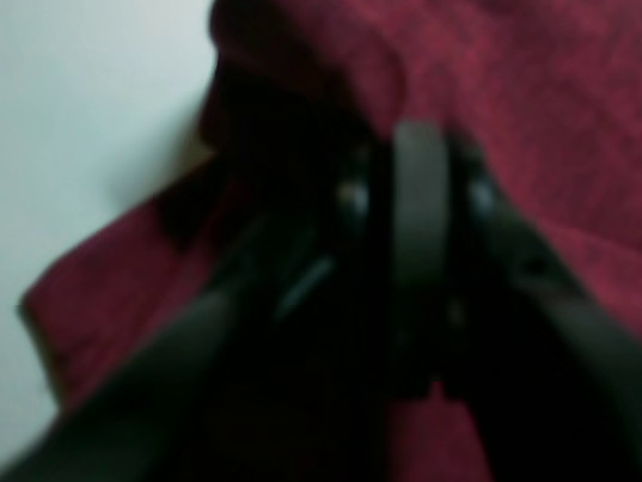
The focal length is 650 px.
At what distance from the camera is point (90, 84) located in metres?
0.147

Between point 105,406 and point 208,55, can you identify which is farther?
point 208,55

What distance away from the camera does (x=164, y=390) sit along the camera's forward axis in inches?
2.71

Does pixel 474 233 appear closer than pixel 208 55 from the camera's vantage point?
Yes

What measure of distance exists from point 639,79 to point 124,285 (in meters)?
0.130

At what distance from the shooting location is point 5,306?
5.47 inches

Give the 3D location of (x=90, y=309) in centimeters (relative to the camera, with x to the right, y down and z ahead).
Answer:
(-4.6, 1.3, 13.9)

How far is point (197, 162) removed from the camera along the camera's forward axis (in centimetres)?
14.6

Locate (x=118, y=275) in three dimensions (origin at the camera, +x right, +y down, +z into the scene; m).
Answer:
(-0.041, 0.007, 0.140)

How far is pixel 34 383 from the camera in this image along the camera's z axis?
13.7cm

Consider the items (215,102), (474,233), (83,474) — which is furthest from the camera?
(215,102)

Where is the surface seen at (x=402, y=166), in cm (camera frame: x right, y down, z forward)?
(1.3, -1.2, 10.4)

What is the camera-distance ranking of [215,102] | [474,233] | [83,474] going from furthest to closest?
[215,102]
[474,233]
[83,474]

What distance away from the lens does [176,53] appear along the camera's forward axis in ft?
0.492

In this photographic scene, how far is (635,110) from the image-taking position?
15.2cm

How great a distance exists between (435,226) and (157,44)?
8.5 cm

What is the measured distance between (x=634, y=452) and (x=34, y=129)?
5.20 inches

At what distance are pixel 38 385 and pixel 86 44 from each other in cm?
7.3

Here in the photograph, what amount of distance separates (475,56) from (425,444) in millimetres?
87

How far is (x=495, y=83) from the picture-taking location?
0.147 meters

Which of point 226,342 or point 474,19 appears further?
point 474,19

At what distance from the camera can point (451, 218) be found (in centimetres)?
10.2

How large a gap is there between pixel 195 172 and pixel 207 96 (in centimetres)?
1.8
